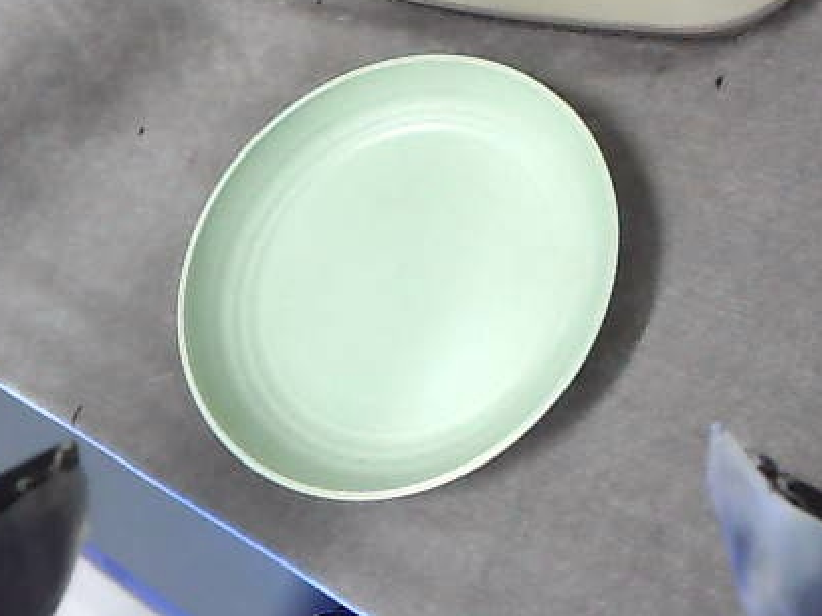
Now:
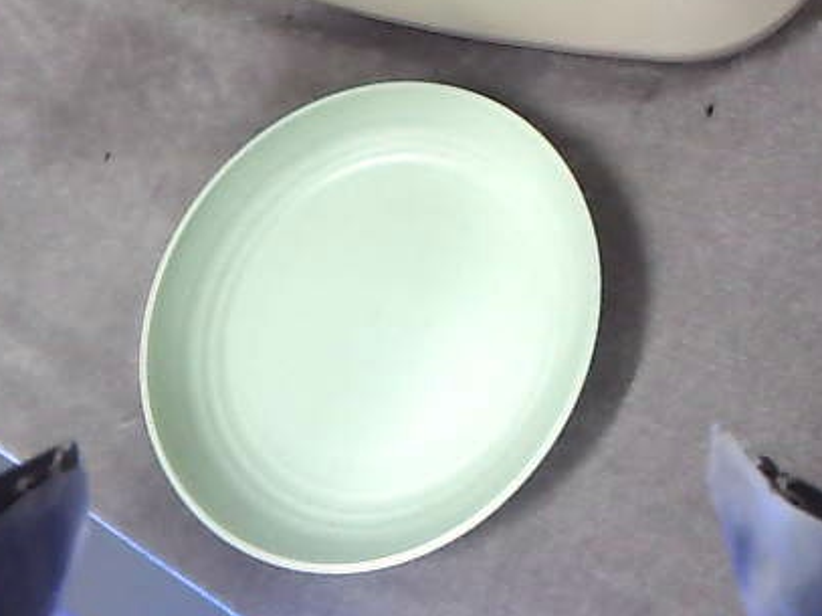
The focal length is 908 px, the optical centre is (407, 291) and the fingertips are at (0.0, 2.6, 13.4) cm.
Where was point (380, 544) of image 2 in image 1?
[405, 475]
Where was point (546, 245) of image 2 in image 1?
[566, 205]
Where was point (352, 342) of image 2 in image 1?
[379, 296]
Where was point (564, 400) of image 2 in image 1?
[580, 347]
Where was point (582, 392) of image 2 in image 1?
[598, 338]
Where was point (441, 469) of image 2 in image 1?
[463, 410]
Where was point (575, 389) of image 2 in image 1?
[591, 336]
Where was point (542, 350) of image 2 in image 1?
[560, 301]
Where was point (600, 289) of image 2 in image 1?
[618, 246]
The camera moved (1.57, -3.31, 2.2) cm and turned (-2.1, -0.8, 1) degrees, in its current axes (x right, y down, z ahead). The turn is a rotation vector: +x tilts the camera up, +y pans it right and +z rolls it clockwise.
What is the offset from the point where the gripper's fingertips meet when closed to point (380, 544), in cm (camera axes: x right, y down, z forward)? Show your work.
In image 1: (405, 475)
Lens distortion: small
Without the rotation = (405, 475) rotated by (2.1, 0.8, -1) degrees = (421, 441)
Shift in y = 441 - 544 = -103 px
Pixels from centre = 441 - 291 = 150 px
Depth = (focal length × move down - pixels from centre × move ahead) / shift = (908 × (-3.31) - 150 × 2.2) / (-103) = (-3005.48 - 330) / (-103) = -3335.48 / (-103) = 32.4 cm
Right of the camera = (x - centre x) × depth / focal length = (380 - 407) × 32.4 / 908 = -1.0 cm
Down from the camera = (y - centre y) × depth / focal length = (544 - 291) × 32.4 / 908 = 9.0 cm
From the fingertips = (right, down, depth) - fingertips = (-1.0, 9.0, 32.4) - (0.0, 2.6, 13.4) = (-1.0, 6.4, 19.0) cm
Between the fingers? no
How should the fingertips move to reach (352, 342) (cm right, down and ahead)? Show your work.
In image 1: (379, 296)
Lens distortion: small
Without the rotation = (379, 296) rotated by (2.1, 0.8, -1) degrees = (391, 263)
Shift in y = 263 - 342 = -79 px
Pixels from centre = 263 - 291 = -28 px
Depth = (focal length × move down - pixels from centre × move ahead) / shift = (908 × (-3.31) - (-28) × 2.2) / (-79) = (-3005.48 - (-61.6)) / (-79) = -2943.88 / (-79) = 37.3 cm
Right of the camera = (x - centre x) × depth / focal length = (352 - 407) × 37.3 / 908 = -2.3 cm
Down from the camera = (y - centre y) × depth / focal length = (342 - 291) × 37.3 / 908 = 2.1 cm
From the fingertips = (right, down, depth) - fingertips = (-2.3, 2.1, 37.3) - (0.0, 2.6, 13.4) = (-2.3, -0.5, 23.9) cm
Between the fingers? no
